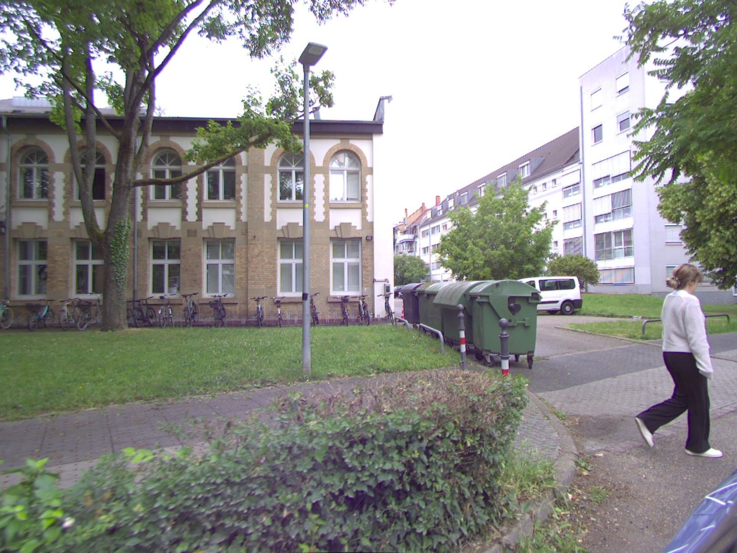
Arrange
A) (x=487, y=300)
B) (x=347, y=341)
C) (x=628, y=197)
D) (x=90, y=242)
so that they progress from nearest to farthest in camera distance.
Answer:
(x=487, y=300) < (x=347, y=341) < (x=90, y=242) < (x=628, y=197)

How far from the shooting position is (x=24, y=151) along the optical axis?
17251mm

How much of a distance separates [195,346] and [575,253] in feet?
138

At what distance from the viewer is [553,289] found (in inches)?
930

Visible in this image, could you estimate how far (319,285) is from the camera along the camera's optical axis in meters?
18.1

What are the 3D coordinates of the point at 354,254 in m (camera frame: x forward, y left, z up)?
(19.00, 0.58, 0.89)

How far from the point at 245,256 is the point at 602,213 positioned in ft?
112

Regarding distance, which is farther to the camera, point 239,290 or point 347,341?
point 239,290

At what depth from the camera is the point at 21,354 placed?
816 centimetres

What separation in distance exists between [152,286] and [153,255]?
142cm

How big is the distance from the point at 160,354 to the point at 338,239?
11200 mm

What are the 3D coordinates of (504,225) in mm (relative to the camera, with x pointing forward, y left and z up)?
(30595, -8979, 3247)

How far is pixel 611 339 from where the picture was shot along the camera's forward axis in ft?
37.4

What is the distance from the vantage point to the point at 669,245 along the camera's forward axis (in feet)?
117

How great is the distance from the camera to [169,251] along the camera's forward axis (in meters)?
21.2

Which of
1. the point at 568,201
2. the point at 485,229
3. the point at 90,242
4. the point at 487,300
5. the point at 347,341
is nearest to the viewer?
the point at 487,300

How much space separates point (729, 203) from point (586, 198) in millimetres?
23013

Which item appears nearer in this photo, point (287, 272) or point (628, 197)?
point (287, 272)

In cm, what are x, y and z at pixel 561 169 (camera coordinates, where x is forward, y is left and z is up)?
(4592, -1910, 1017)

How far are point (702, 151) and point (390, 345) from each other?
22.3 ft

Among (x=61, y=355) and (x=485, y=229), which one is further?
(x=485, y=229)

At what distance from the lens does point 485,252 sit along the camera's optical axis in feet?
104

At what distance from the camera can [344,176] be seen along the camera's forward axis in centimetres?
1854
